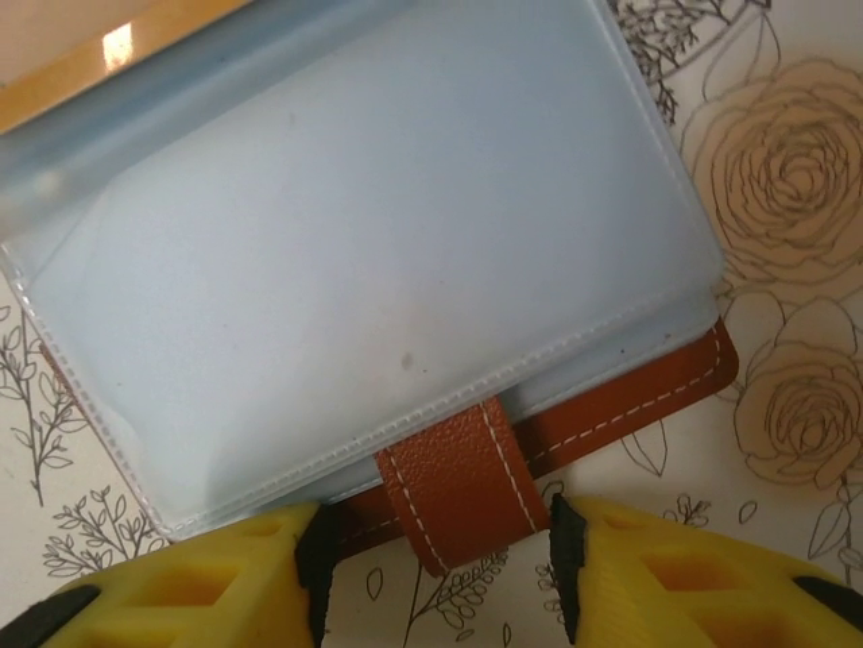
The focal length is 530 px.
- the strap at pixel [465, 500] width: 1 inch
